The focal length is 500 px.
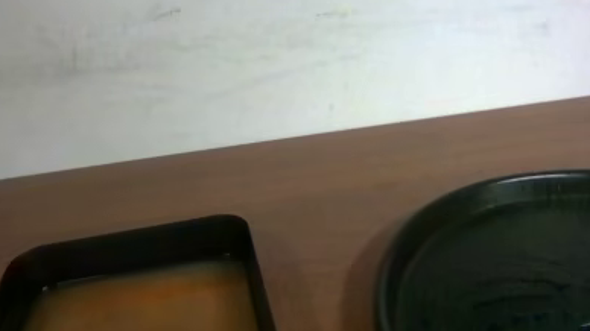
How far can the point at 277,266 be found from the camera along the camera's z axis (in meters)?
0.402

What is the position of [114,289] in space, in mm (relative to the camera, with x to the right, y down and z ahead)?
(-146, 100, 383)

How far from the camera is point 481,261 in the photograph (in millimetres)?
387

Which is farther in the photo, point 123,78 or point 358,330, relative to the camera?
point 123,78

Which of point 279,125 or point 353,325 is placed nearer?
point 353,325

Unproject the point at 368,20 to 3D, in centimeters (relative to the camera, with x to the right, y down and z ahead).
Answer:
(8.5, -17.0, 60.1)

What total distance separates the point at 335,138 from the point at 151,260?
31.3cm

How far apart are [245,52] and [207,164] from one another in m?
0.140

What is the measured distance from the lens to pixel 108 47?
558mm

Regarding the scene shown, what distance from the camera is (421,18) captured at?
612 mm

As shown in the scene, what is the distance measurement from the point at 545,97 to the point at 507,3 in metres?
0.146

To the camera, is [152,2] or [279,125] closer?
[152,2]

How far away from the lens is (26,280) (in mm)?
368

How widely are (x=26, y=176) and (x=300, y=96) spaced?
35.9 cm

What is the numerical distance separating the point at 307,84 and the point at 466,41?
7.92 inches

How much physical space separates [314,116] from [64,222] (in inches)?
12.76

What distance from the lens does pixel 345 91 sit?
63.4 centimetres

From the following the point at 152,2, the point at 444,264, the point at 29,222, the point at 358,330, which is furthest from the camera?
the point at 152,2

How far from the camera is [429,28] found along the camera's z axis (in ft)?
2.029

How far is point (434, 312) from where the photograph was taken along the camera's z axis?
1.113 ft

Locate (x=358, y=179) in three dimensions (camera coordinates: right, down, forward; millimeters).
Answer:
(66, 16, 530)

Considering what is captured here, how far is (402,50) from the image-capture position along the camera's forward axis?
0.624m

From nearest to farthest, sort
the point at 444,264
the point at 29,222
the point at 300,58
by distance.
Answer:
the point at 444,264 < the point at 29,222 < the point at 300,58
